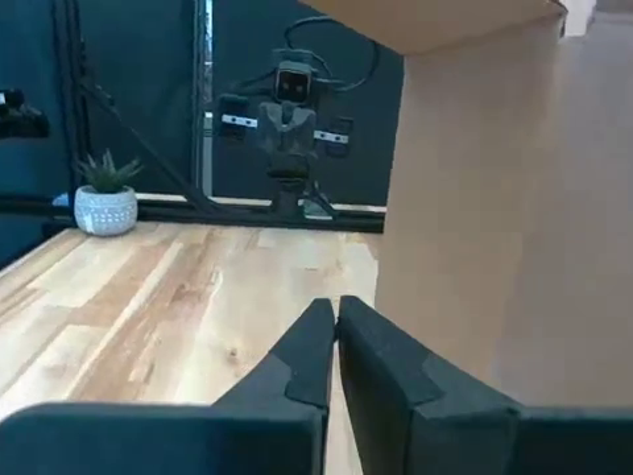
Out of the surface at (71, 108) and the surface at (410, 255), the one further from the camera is the surface at (71, 108).
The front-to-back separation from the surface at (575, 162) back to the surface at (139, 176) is 0.58 meters.
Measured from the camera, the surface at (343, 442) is 0.30 meters away.
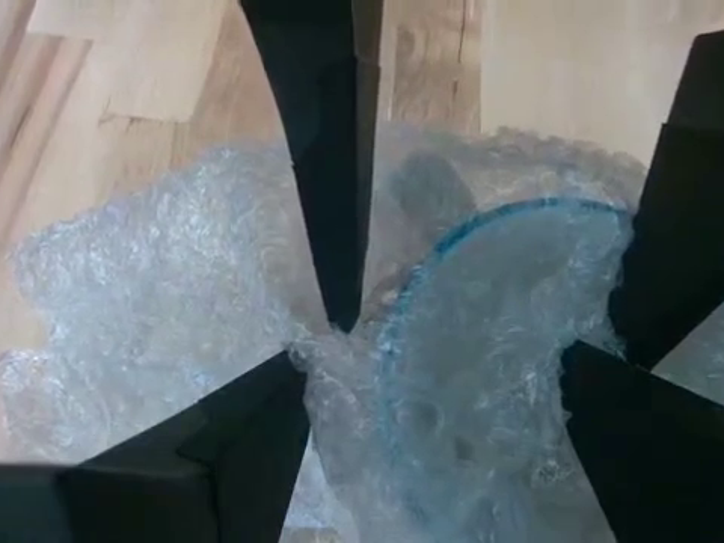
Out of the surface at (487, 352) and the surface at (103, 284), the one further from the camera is the surface at (103, 284).
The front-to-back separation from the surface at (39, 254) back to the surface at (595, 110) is 0.05 meters.
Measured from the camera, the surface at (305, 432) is 0.10 meters away.
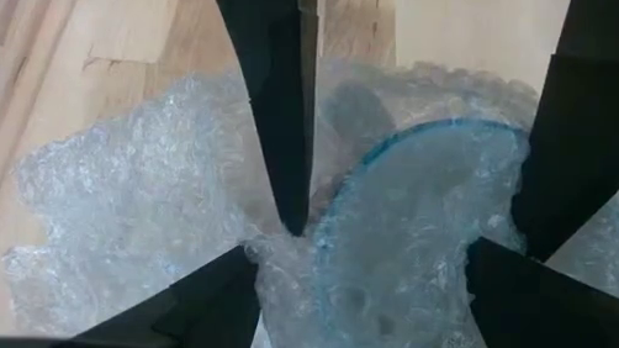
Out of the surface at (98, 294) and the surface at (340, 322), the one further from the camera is the surface at (98, 294).
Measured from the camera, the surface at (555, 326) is 0.07 meters away.
